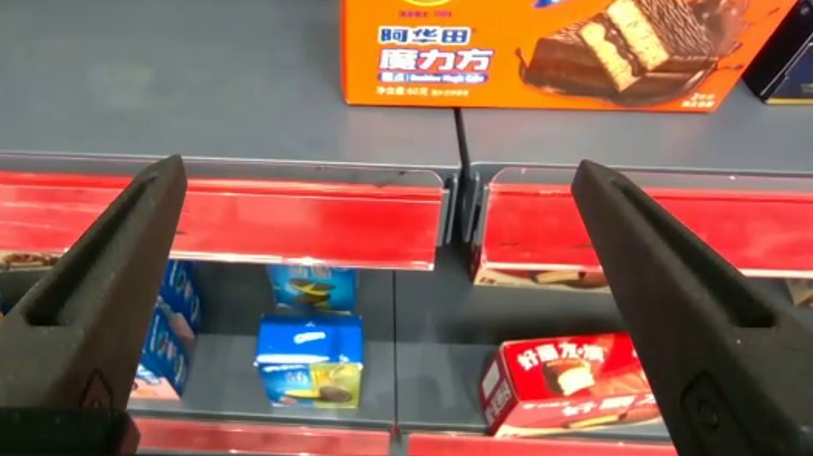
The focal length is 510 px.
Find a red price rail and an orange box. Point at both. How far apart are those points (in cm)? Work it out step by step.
Red price rail: pixel (303, 214), depth ≈ 23.3 cm
Orange box: pixel (558, 5), depth ≈ 20.8 cm
Offset in the image plane ≈ 13.9 cm
Depth offset = 23.3 − 20.8 = 2.5 cm
Distance = √(offset in the image plane² + depth offset²) = √(13.9² + 2.5²) = 14.1 cm
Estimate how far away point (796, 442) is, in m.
0.063
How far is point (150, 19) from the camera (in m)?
0.300
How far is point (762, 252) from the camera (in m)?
0.231
